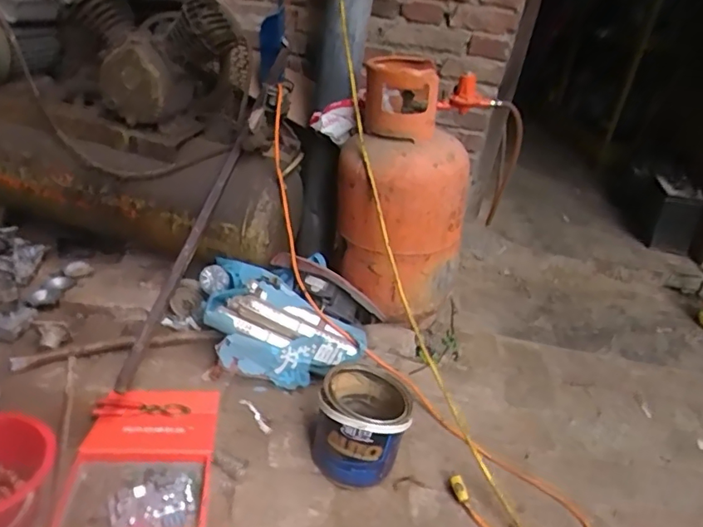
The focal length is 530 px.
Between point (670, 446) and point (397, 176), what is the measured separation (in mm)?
792

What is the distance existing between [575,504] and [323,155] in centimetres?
99.3

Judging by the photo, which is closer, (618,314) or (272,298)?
(272,298)

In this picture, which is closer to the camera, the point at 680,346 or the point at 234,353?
the point at 234,353

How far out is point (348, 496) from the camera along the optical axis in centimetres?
90.5

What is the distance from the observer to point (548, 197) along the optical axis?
195.3 cm

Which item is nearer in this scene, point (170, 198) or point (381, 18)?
point (170, 198)

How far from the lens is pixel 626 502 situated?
0.95 metres

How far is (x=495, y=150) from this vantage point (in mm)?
1574

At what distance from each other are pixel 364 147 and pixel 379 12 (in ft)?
1.86

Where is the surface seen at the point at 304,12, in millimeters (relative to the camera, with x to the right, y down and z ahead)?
(-133, -708, 1499)

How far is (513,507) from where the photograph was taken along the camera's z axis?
0.91 metres

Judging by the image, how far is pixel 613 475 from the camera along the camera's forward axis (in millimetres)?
1002

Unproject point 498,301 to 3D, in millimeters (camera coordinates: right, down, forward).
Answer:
(412, 106, 1489)

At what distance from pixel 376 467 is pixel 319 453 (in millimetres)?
122

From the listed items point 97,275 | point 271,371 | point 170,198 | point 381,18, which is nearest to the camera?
point 271,371

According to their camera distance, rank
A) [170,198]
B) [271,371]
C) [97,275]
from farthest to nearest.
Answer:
[97,275], [170,198], [271,371]

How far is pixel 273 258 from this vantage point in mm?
1220

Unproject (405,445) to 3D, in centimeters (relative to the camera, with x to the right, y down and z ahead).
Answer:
(10.2, 34.3, 99.7)

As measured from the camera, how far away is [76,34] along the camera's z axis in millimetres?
1457

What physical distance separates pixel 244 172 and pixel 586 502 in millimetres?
962

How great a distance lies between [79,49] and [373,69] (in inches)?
35.14

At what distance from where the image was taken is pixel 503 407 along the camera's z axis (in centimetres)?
113.0
